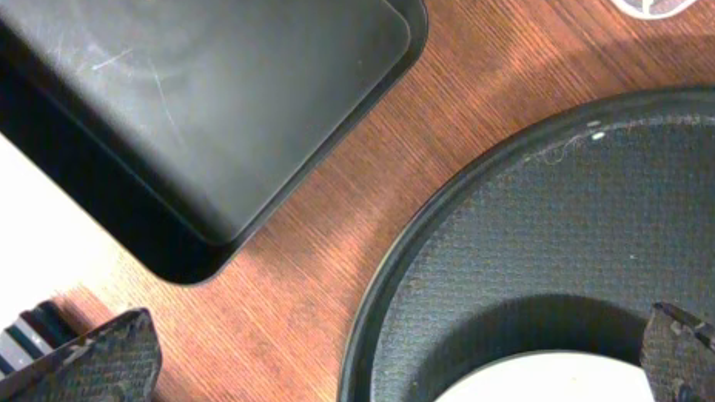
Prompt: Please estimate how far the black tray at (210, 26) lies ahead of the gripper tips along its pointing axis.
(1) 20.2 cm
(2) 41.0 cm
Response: (1)

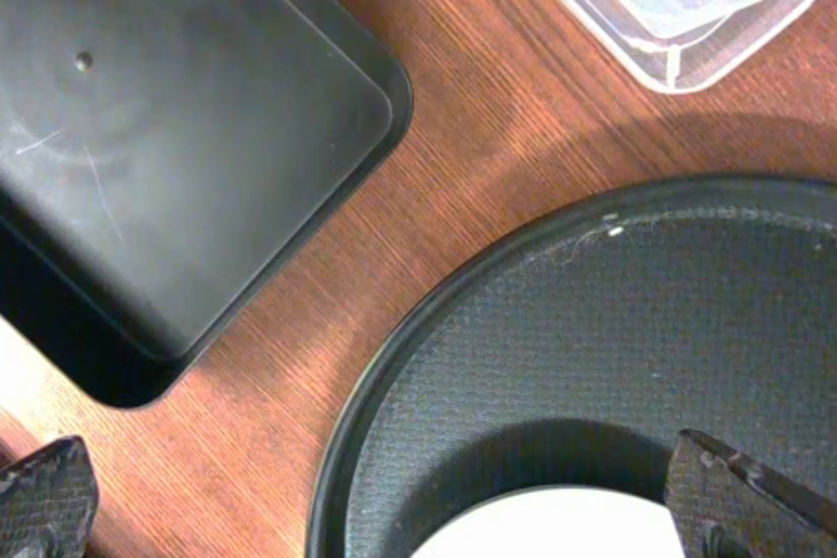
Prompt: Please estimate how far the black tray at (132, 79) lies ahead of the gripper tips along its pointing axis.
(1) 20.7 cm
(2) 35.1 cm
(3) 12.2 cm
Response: (1)

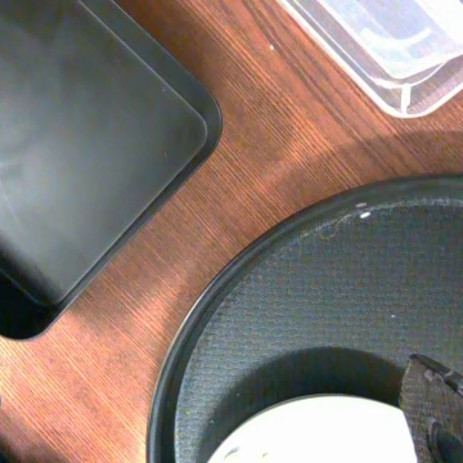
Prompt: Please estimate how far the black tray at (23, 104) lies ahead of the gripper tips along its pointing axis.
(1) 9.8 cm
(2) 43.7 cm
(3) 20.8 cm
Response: (3)

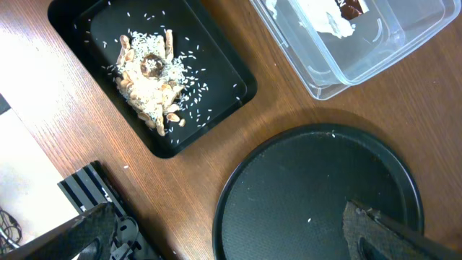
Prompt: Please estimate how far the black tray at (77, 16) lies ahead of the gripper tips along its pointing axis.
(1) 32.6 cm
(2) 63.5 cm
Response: (1)

